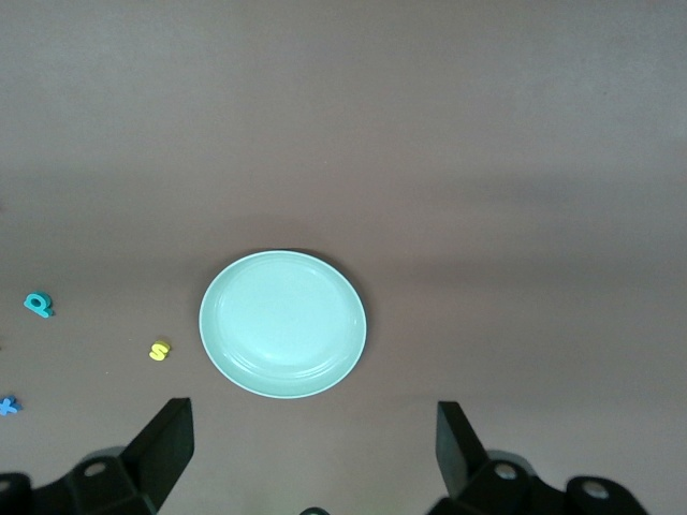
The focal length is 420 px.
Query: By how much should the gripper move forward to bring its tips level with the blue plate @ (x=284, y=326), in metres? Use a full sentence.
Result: Looking down the gripper's axis, the fingertips are behind the blue plate @ (x=284, y=326) by 0.347 m.
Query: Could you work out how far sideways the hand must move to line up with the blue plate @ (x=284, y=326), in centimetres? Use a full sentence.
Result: The lateral move that lines the hand up with the blue plate @ (x=284, y=326) is 6.2 cm left.
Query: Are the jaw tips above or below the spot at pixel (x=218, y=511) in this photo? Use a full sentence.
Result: The jaw tips appear above the spot at pixel (x=218, y=511) in the photo.
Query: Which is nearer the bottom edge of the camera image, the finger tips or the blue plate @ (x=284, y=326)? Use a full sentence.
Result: The finger tips are closer to the bottom edge than the blue plate @ (x=284, y=326).
